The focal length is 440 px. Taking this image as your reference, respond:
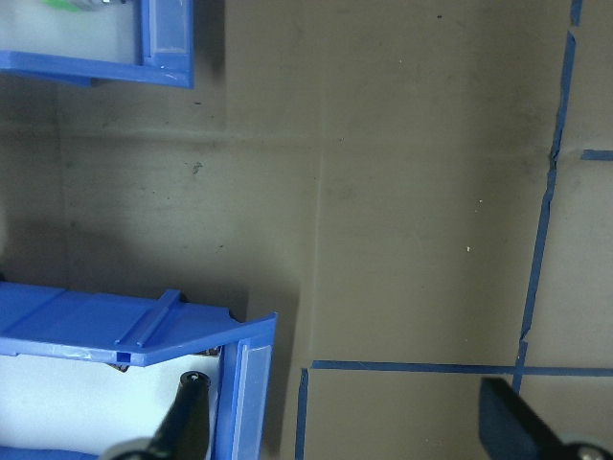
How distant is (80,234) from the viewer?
45.0cm

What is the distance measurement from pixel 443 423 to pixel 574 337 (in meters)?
0.173

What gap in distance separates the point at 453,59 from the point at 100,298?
420mm

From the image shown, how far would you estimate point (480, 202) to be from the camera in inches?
17.82

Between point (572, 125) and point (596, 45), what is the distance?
0.249 feet

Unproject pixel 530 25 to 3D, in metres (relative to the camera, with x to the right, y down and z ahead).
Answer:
(0.208, -0.193, 0.417)

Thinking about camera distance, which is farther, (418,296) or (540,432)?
(418,296)

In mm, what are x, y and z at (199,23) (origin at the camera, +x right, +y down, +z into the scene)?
(-103, -191, 410)

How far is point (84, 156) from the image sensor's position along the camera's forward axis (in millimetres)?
433

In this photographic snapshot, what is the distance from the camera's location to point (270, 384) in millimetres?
491

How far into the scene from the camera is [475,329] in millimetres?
482

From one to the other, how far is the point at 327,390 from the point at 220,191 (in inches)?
9.80

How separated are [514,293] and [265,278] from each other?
0.267 metres

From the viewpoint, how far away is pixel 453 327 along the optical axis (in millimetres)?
482

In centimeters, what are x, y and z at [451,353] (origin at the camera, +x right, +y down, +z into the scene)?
(15.6, 13.6, 48.8)

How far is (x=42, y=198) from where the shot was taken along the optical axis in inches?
17.37

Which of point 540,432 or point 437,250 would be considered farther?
point 437,250

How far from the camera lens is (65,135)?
429mm

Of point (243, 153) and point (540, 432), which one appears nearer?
point (540, 432)

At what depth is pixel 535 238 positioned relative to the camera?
18.18 inches

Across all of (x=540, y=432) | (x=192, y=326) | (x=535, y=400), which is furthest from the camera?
(x=535, y=400)

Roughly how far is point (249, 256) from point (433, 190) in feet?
0.655

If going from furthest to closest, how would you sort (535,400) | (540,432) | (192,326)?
(535,400)
(192,326)
(540,432)
